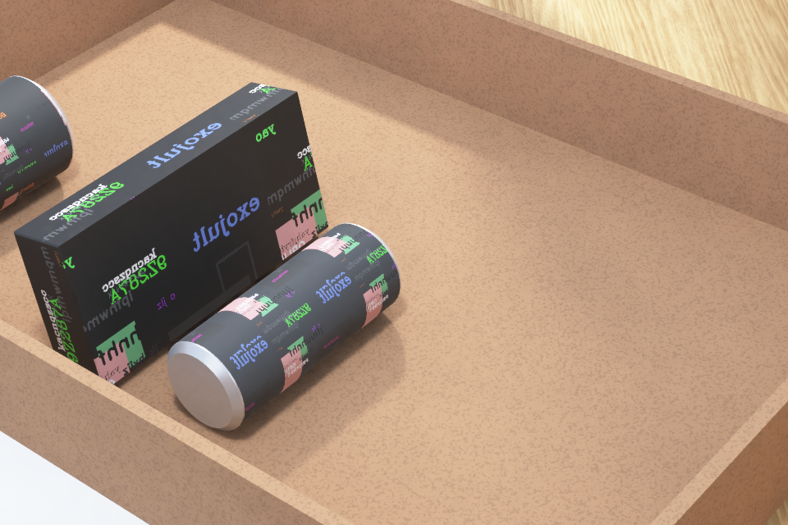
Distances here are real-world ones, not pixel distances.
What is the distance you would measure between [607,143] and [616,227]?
7.2 cm

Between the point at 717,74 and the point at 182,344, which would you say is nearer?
the point at 182,344

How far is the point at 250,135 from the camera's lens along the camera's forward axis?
961 mm

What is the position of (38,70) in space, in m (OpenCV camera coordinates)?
(-0.240, -0.129, 1.181)

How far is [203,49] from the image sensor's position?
1.21 meters

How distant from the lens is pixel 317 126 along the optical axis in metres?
1.12

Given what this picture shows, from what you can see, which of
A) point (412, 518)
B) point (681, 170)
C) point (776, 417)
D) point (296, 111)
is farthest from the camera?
point (681, 170)

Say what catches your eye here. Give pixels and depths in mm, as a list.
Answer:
- can (283, 326): 893 mm

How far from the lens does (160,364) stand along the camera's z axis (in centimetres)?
94.4

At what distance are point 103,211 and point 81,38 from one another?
13.21 inches

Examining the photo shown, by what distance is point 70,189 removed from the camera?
3.537 ft

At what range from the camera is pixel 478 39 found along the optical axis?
1.10m

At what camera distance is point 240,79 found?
1.17m

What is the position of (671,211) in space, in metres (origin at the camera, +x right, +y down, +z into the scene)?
(0.165, -0.031, 1.040)

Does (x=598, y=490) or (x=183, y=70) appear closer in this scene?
(x=598, y=490)

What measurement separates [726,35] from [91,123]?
437 millimetres

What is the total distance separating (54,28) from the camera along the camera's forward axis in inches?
46.37

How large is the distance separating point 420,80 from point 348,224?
233mm
